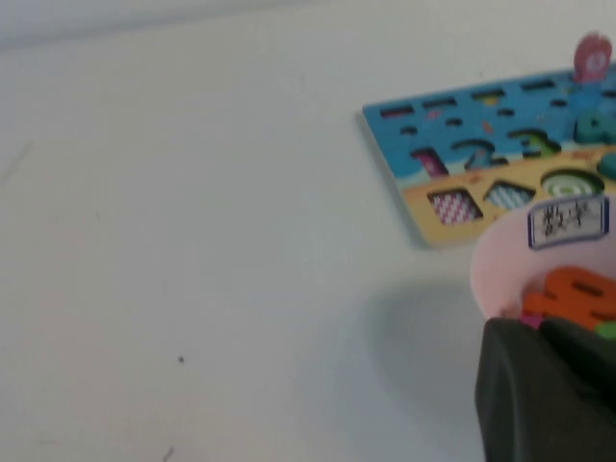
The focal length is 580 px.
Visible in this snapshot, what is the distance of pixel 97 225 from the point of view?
382 mm

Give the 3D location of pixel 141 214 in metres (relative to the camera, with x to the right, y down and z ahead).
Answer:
(-0.111, -0.015, 0.386)

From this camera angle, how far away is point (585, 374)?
91mm

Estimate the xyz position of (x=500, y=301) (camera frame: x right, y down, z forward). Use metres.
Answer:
(0.086, 0.030, 0.267)

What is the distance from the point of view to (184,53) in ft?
2.028

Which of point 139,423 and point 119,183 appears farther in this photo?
point 119,183

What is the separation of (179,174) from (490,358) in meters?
0.341

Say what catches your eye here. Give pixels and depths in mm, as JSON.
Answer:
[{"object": "pink bowl", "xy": [486, 279], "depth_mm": 252}]

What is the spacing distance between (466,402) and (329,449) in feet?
0.196

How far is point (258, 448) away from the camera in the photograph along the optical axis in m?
0.240

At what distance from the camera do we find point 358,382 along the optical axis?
25.8 cm

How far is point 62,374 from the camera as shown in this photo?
11.18 inches

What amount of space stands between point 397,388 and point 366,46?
0.403 metres

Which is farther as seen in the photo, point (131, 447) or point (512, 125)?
point (512, 125)

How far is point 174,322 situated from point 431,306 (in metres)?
0.131

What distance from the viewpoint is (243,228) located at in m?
0.360

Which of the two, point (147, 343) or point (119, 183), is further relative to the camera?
point (119, 183)

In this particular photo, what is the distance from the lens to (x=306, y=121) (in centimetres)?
46.2
